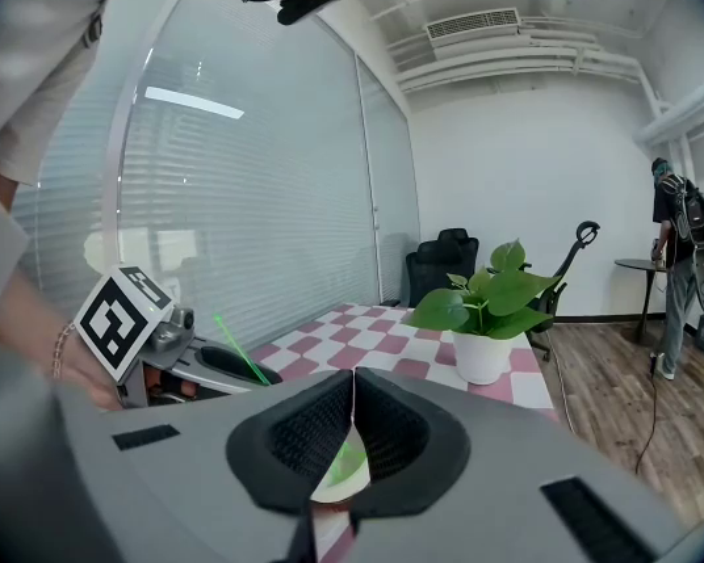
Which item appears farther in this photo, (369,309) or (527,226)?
(527,226)

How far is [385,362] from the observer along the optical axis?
0.38 metres

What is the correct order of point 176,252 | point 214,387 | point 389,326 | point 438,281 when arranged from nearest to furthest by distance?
point 214,387 < point 176,252 < point 389,326 < point 438,281

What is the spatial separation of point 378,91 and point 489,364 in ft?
6.22

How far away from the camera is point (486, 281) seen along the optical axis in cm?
28.5

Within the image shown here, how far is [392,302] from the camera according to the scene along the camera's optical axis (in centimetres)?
119.2

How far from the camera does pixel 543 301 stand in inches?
38.79

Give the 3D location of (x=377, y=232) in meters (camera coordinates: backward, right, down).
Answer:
(-1.137, 0.150, -0.286)

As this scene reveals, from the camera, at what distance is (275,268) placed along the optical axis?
0.59 metres

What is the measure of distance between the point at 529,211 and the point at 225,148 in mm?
2400

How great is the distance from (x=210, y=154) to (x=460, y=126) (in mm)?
2432

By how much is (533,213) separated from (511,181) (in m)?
0.39

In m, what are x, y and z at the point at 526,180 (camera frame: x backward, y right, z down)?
(-1.446, 1.743, -1.005)

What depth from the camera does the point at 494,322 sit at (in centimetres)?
23.2

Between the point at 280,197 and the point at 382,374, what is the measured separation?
636 mm

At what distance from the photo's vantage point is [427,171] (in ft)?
6.42

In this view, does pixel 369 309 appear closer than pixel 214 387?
No

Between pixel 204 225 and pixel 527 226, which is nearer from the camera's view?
pixel 204 225

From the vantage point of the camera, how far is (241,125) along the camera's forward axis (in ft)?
1.45

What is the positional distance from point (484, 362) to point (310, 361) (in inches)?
12.98

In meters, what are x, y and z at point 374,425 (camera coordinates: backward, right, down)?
(-0.082, 0.010, 0.068)

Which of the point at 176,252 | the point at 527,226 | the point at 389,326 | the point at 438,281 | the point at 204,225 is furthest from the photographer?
the point at 527,226

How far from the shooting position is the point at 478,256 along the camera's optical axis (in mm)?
1878
